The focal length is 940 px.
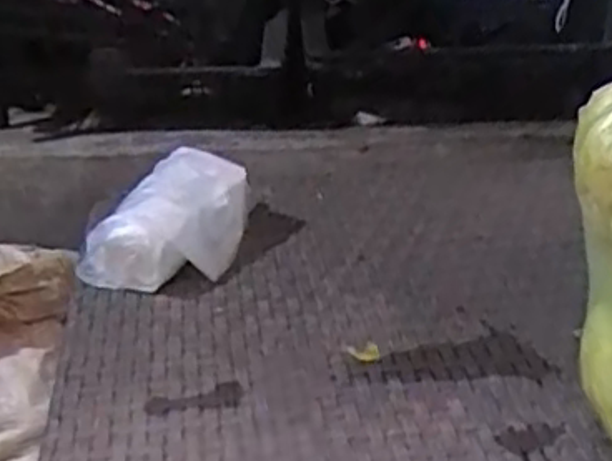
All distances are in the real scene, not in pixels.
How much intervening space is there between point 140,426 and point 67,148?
1.102 meters

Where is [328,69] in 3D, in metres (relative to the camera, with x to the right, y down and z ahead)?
(0.036, -0.257, 1.492)

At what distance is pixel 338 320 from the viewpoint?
61.3 centimetres

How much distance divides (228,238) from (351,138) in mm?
902

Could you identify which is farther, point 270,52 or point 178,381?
point 270,52

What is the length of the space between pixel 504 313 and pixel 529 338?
0.031 meters

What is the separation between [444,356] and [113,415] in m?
0.200

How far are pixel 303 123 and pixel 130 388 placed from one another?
107.8cm

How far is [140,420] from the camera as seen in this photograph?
52.4 cm

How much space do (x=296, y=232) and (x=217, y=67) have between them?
85.8 centimetres

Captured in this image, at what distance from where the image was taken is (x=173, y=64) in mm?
1532

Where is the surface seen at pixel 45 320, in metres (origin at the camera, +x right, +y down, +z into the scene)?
(-0.365, 0.126, 1.322)

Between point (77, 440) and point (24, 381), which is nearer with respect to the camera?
point (77, 440)

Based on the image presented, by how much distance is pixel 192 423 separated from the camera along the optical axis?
1.711 ft

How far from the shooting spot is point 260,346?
583mm

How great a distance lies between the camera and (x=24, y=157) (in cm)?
152.3

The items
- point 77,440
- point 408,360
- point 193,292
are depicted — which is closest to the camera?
point 77,440

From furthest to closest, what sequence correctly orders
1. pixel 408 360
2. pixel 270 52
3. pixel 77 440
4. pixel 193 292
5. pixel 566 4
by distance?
pixel 566 4, pixel 270 52, pixel 193 292, pixel 408 360, pixel 77 440

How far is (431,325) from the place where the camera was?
23.76 inches

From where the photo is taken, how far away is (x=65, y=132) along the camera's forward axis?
1571 millimetres

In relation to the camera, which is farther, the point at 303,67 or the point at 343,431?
the point at 303,67

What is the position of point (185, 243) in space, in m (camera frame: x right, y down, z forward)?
(-0.083, 0.009, 0.649)

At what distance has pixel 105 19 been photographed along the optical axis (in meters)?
1.482
